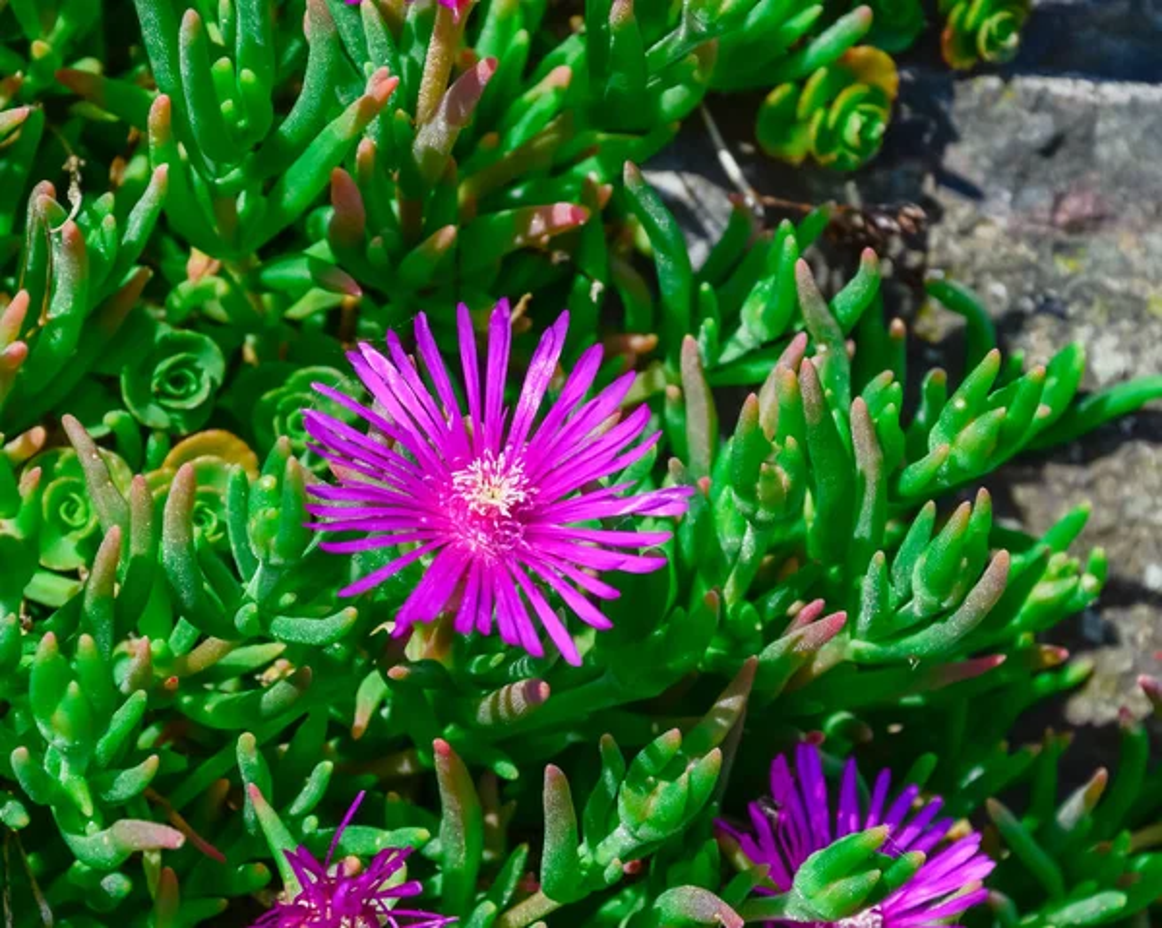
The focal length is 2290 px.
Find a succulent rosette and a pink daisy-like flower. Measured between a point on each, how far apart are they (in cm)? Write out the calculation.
Succulent rosette: at (831, 111), depth ≈ 32.3 cm
Pink daisy-like flower: at (490, 483), depth ≈ 26.4 cm
Gap in the image plane ≈ 6.9 cm
Depth gap = 32.3 - 26.4 = 5.9 cm
Distance = sqrt(gap in the image plane^2 + depth gap^2) = sqrt(6.9^2 + 5.9^2) = 9.1 cm
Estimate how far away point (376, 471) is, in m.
0.259
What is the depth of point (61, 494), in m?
0.278
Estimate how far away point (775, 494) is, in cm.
25.9
